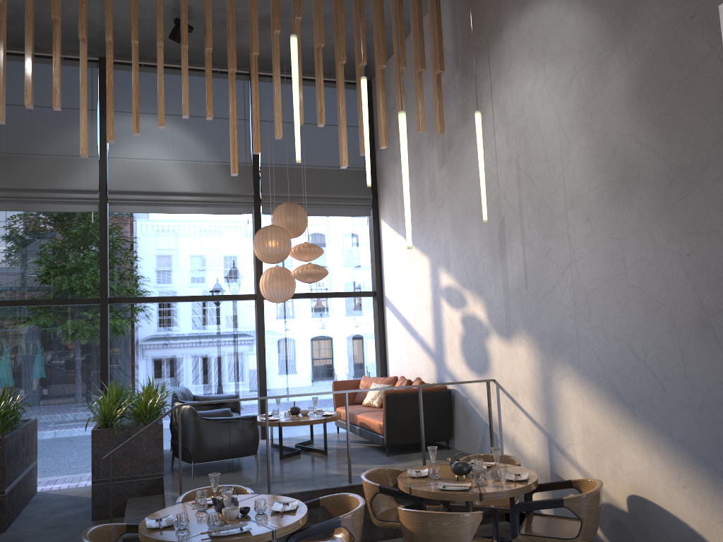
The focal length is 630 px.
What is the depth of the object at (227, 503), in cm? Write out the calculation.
Edges: (231, 486), (226, 523)
Actual span ≈ 23.2 cm
Span in the image = √((231 - 226)² + (523 - 486)²) = 37 px
Distance = focal length · actual span / span in the image = 630 · 23.2 / 37 = 395.0 cm
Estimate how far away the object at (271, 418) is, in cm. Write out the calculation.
Edges: (258, 420), (281, 419)
Actual span ≈ 27.0 cm
Span in the image = √((281 - 258)² + (420 - 419)²) = 23 px
Distance = focal length · actual span / span in the image = 630 · 27.0 / 23 = 739.6 cm
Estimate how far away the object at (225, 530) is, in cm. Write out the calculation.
Edges: (207, 534), (249, 526)
Actual span ≈ 25.8 cm
Span in the image = √((249 - 207)² + (534 - 526)²) = 43 px
Distance = focal length · actual span / span in the image = 630 · 25.8 / 43 = 378.0 cm
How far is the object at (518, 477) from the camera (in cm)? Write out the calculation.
Edges: (505, 476), (528, 477)
Actual span ≈ 17.5 cm
Span in the image = √((528 - 505)² + (477 - 476)²) = 23 px
Distance = focal length · actual span / span in the image = 630 · 17.5 / 23 = 479.3 cm
